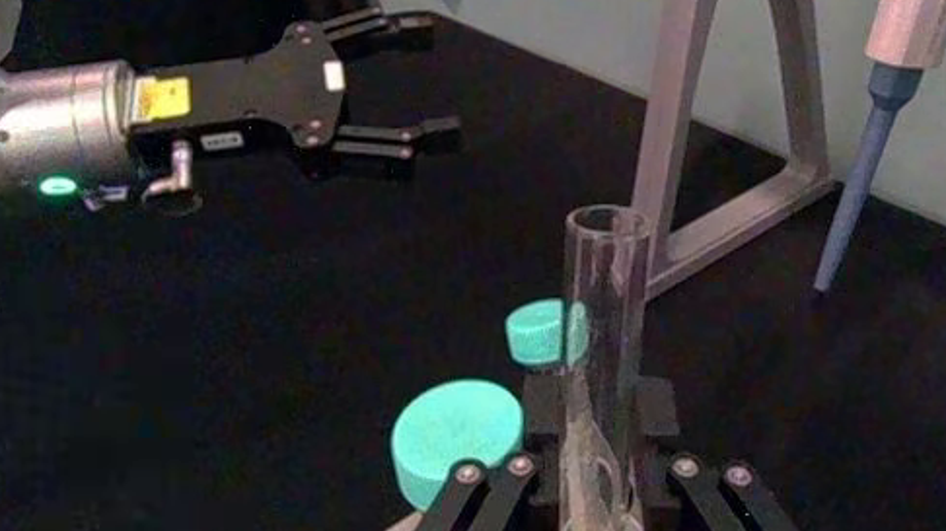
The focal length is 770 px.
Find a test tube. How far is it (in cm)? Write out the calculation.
Pixel: (612, 323)
Endpoints: (563, 379), (635, 381)
Size in pixels = sqrt((635 - 563)**2 + (381 - 379)**2) = 72 px
Actual size ~ 1.4 cm
Depth = focal length * actual size / size in pixels = 770 * 1.4 / 72 = 15.0 cm
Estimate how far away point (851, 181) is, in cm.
29.3
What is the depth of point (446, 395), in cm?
20.4
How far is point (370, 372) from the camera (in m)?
0.381
